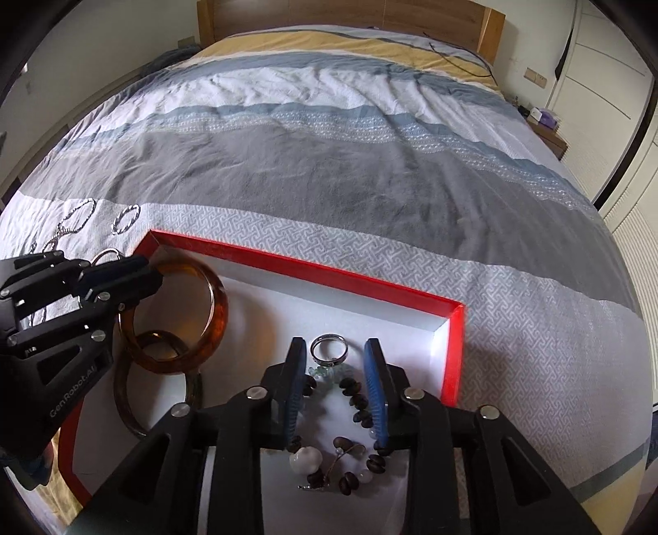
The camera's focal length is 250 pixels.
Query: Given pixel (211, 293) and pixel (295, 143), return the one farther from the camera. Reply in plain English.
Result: Pixel (295, 143), it's more distant.
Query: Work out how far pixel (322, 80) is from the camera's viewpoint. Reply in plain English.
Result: Estimated at 0.418 m.
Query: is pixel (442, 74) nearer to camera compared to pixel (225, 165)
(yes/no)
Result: no
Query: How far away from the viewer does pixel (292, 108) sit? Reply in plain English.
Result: 0.313 m or so.
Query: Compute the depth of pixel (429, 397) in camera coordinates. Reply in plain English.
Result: That's 0.074 m.
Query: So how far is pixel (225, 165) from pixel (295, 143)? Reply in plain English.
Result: I get 0.080 m.
